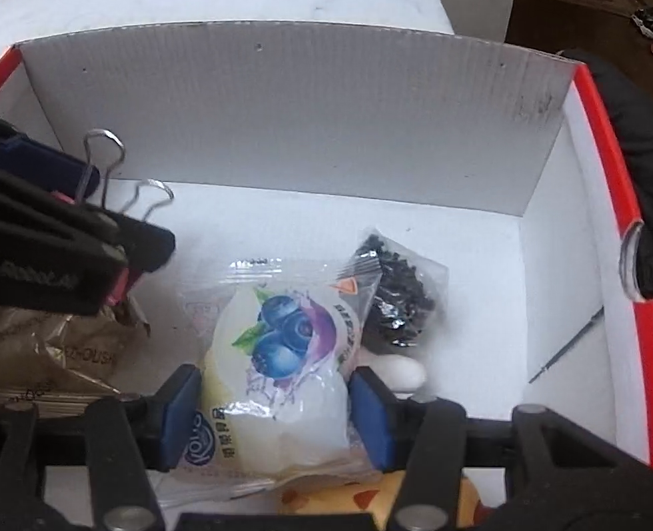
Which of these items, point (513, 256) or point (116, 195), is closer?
point (513, 256)

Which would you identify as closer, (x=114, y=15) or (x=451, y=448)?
(x=451, y=448)

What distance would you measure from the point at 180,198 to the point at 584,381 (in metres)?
0.23

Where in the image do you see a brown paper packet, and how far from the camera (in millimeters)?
[56, 352], 180 millimeters

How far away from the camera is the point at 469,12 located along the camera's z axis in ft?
3.68

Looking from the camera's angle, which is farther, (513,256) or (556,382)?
(513,256)

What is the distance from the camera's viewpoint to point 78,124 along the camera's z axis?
249 millimetres

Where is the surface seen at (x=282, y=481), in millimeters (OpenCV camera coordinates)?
(-11, 61, 130)

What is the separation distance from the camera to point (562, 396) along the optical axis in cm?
17.6

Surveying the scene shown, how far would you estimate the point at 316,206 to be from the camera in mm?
276

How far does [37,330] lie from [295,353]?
0.12 meters

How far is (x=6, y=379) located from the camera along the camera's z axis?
0.18 meters

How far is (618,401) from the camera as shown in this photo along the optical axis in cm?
12.9

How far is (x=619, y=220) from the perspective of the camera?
5.75 inches

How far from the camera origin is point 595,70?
32.0 centimetres

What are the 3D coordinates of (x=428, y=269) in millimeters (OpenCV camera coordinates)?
(48, 2, 231)

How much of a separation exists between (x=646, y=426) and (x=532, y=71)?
151 mm

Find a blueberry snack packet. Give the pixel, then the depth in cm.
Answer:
[276, 359], 13.7 cm

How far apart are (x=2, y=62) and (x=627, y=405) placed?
0.975 feet
